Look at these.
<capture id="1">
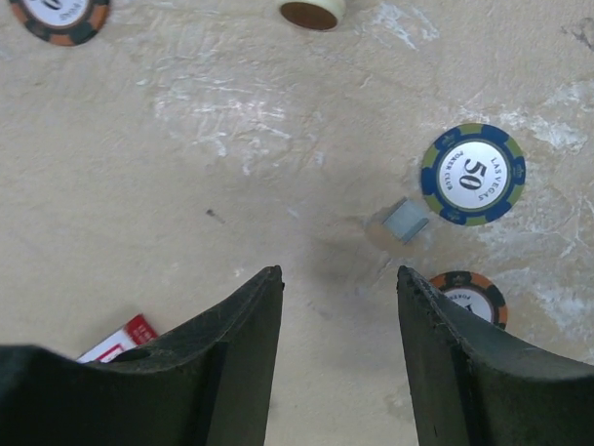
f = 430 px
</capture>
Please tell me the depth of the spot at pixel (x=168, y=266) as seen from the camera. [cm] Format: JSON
{"answer_cm": 19.2}
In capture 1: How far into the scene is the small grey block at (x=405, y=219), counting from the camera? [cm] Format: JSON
{"answer_cm": 16.6}
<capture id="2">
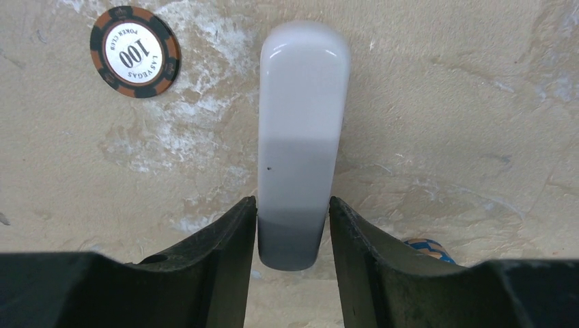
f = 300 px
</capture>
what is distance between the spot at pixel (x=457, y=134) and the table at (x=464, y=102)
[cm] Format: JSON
{"answer_cm": 1.6}
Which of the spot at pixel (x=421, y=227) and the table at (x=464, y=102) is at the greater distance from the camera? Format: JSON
{"answer": "spot at pixel (x=421, y=227)"}
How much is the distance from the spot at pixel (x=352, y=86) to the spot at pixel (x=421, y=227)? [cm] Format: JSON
{"answer_cm": 9.0}
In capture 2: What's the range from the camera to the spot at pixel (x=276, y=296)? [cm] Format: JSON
{"answer_cm": 18.7}
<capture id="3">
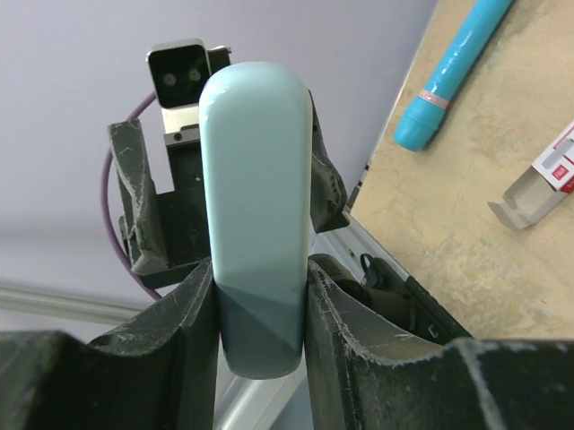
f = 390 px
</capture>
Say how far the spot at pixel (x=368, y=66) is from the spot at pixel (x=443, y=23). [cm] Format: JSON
{"answer_cm": 12.7}
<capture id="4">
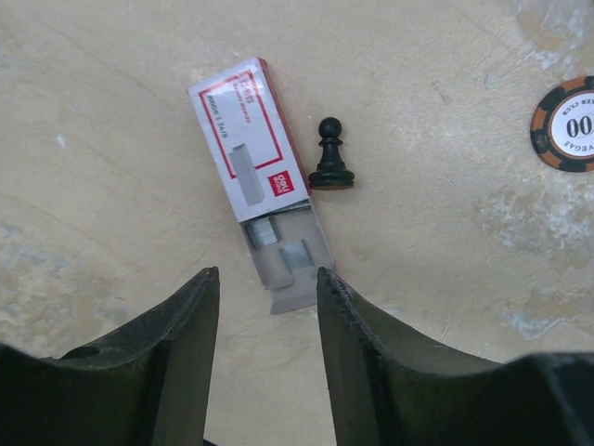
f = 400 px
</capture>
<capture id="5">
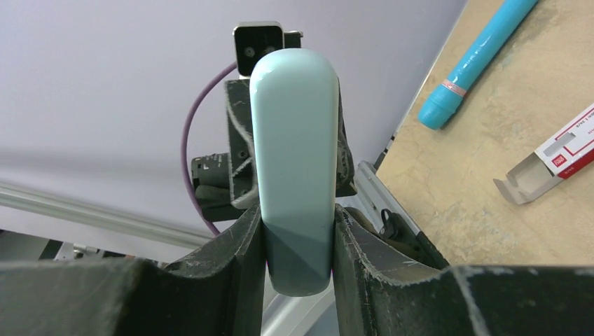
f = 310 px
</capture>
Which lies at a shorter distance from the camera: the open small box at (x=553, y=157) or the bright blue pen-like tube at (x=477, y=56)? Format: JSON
{"answer": "open small box"}
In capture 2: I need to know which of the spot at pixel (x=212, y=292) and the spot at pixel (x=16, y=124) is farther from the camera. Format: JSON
{"answer": "spot at pixel (x=16, y=124)"}
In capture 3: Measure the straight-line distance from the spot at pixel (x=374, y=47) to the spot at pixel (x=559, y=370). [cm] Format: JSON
{"answer_cm": 65.8}
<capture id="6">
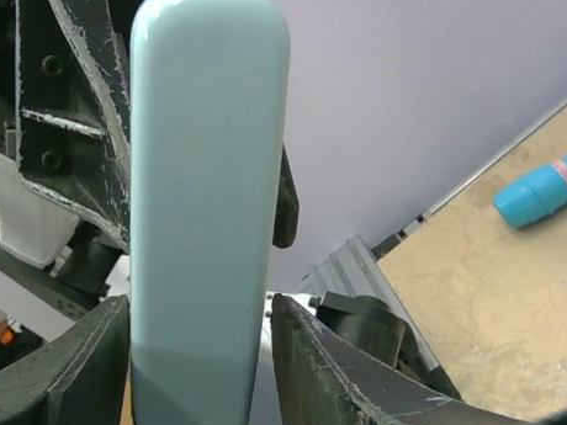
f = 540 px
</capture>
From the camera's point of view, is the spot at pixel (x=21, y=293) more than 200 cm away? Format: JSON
{"answer": false}
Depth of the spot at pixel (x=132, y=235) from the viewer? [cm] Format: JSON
{"answer_cm": 10.3}
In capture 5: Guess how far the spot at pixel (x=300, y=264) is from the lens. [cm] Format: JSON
{"answer_cm": 12.3}
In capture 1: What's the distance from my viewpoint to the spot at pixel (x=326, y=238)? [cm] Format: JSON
{"answer_cm": 17.6}
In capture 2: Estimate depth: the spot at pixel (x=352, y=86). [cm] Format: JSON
{"answer_cm": 14.2}
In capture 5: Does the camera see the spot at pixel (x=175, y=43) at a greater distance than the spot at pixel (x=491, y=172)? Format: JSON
{"answer": true}
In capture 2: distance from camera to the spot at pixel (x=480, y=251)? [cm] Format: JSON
{"answer_cm": 17.5}
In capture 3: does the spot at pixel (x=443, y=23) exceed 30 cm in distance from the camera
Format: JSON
{"answer": true}
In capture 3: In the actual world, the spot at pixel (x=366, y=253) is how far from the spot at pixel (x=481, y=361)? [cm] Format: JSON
{"answer_cm": 52.1}
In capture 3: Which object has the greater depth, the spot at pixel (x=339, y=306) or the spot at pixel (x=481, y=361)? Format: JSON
{"answer": "spot at pixel (x=339, y=306)"}
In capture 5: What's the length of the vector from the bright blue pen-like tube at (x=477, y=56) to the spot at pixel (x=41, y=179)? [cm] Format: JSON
{"answer_cm": 80.1}
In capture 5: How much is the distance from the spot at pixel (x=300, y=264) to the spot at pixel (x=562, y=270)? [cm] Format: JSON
{"answer_cm": 9.8}
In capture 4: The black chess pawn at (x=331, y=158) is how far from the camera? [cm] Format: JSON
{"answer_cm": 18.4}
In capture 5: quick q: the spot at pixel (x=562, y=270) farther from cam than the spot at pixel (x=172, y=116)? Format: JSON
{"answer": false}
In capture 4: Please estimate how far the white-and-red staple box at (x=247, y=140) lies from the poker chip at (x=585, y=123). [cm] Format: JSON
{"answer_cm": 14.4}
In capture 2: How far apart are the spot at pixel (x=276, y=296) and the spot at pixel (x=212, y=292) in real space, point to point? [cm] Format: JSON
{"answer_cm": 13.1}
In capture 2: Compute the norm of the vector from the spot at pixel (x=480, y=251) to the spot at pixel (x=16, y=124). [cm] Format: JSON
{"answer_cm": 26.3}
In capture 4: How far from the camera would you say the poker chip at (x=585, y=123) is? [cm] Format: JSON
{"answer_cm": 17.7}
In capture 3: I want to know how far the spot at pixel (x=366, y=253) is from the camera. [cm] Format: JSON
{"answer_cm": 54.4}
